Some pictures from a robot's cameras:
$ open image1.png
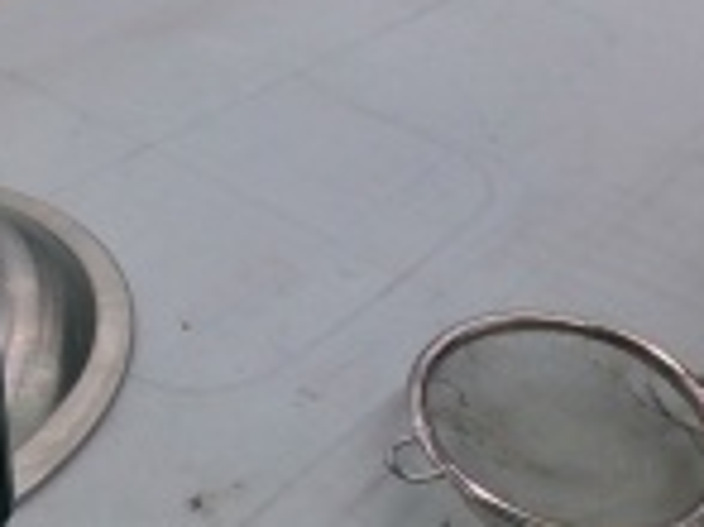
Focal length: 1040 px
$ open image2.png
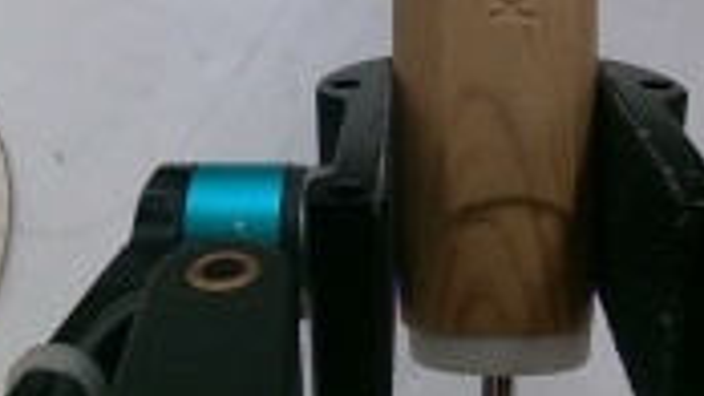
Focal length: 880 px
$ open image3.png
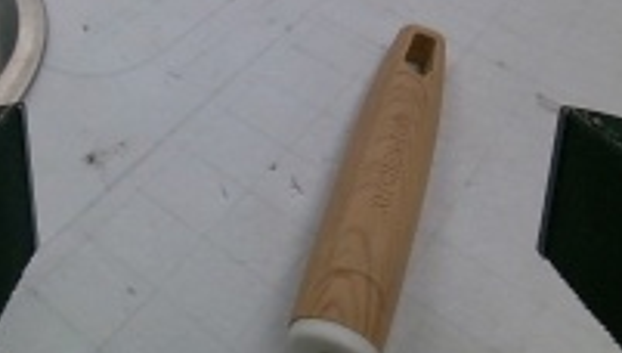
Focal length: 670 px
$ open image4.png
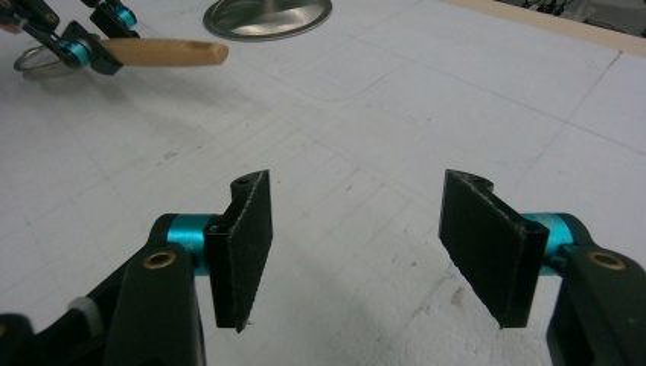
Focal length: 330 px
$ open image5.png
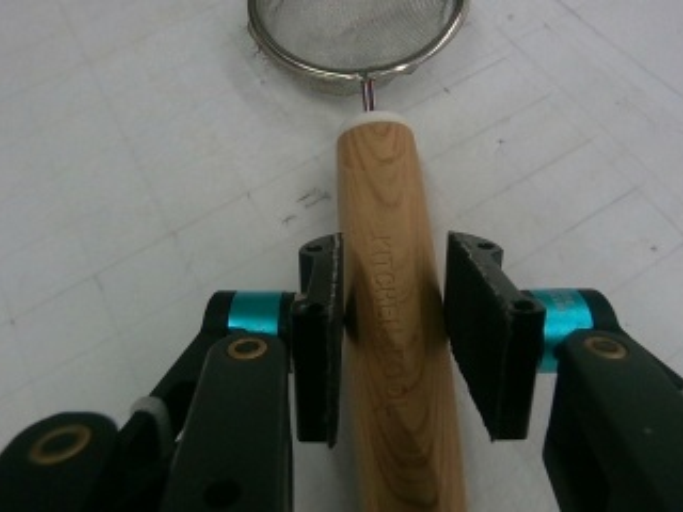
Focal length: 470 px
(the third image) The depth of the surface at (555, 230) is ten centimetres.
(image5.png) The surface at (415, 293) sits nine centimetres from the camera.
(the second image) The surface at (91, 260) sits twenty-three centimetres from the camera.
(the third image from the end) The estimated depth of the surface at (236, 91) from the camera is twenty-one centimetres.
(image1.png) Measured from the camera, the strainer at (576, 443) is twenty-four centimetres away.
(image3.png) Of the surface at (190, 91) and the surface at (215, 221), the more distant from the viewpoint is the surface at (190, 91).
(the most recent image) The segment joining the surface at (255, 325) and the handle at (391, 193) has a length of four centimetres.
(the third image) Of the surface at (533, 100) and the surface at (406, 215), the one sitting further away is the surface at (533, 100).
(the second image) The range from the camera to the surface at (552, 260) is eight centimetres.
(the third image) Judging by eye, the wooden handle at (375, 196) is seventeen centimetres from the camera.
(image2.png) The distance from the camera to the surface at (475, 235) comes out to eight centimetres.
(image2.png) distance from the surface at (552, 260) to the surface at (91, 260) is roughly seventeen centimetres
